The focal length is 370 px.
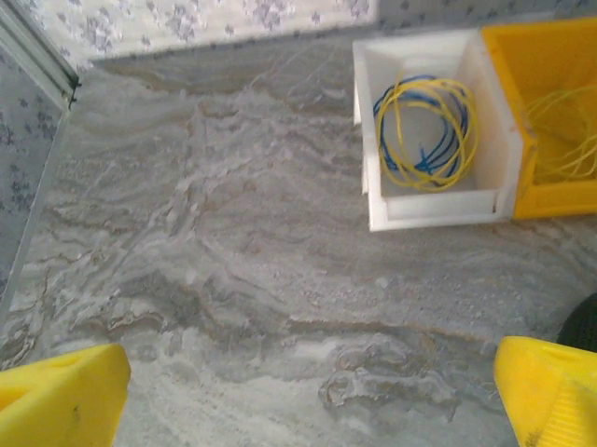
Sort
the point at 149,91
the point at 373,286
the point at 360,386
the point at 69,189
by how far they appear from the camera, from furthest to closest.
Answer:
1. the point at 149,91
2. the point at 69,189
3. the point at 373,286
4. the point at 360,386

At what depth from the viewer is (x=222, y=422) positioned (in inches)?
11.35

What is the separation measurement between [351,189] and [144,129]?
26.2 cm

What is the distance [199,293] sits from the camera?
0.34 meters

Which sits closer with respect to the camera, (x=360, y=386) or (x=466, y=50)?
(x=360, y=386)

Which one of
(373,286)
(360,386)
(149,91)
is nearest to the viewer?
(360,386)

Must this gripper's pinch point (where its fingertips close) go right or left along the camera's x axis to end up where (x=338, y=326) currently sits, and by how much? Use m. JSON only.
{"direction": "right", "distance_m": 0.029}

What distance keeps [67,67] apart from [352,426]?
580mm

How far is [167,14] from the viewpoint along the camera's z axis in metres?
0.46

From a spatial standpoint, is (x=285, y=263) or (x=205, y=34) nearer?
(x=285, y=263)

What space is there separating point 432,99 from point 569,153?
13.5 cm

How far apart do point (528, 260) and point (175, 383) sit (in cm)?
32.3

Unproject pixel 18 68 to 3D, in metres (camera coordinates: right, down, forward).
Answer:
(-0.369, -0.202, 0.469)

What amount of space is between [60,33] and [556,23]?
57.7 cm

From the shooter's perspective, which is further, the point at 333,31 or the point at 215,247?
the point at 333,31

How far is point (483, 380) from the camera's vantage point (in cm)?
28.2

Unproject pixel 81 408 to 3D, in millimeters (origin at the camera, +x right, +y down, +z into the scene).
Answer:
(-47, 39, 77)

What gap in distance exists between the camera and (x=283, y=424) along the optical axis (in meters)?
0.28

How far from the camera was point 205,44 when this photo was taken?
50.1 centimetres

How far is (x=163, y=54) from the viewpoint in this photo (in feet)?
1.64

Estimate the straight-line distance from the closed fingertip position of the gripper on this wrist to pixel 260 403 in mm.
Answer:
229

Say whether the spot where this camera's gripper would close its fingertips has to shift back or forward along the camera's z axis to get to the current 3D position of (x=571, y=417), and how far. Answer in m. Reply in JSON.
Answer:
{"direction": "back", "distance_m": 0.024}

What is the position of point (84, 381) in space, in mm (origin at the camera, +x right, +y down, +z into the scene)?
(-47, 34, 78)

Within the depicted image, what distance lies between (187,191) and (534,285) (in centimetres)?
34.4

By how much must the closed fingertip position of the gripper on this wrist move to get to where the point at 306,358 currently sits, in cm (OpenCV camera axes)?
(0.1, 7.6, 21.1)

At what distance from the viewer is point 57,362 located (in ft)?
0.27

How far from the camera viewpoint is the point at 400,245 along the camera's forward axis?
1.114 ft
